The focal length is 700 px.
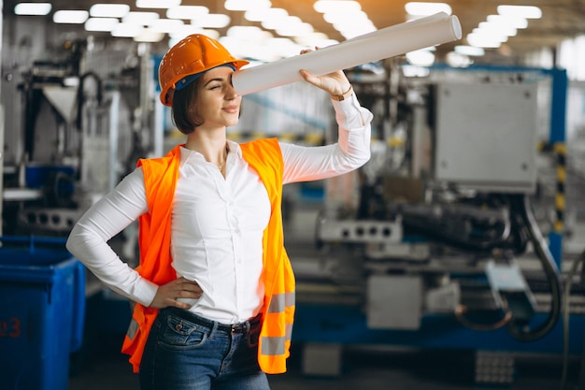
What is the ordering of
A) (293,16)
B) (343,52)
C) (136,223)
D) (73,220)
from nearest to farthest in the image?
(343,52) < (73,220) < (136,223) < (293,16)

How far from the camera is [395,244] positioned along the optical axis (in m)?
3.89

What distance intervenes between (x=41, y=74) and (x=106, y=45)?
329 centimetres

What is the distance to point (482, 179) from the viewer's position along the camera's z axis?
12.6ft

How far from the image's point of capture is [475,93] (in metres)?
3.81

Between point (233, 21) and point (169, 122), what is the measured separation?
271cm

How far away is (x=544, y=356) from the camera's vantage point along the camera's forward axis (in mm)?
4723

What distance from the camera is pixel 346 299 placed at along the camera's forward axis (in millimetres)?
4309

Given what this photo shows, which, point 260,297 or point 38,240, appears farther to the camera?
point 38,240

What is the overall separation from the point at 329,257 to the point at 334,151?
7.85ft

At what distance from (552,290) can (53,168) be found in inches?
118

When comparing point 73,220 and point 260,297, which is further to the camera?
point 73,220

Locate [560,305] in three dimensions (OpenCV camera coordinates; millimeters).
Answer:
(1440, 593, 3764)

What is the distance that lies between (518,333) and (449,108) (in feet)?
4.33

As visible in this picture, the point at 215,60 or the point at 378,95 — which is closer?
the point at 215,60

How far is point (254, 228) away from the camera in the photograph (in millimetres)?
1731

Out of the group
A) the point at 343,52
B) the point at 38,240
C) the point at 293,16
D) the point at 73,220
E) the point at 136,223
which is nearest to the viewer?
the point at 343,52

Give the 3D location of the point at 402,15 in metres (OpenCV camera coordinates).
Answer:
(2.16, -3.53, 13.75)

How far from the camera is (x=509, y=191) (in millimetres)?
3873

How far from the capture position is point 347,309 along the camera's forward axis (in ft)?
13.5

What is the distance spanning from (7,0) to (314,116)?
628cm

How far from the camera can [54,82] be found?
4.25 metres

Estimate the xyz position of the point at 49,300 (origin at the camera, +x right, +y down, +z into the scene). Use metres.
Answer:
(-0.98, 0.43, 2.83)
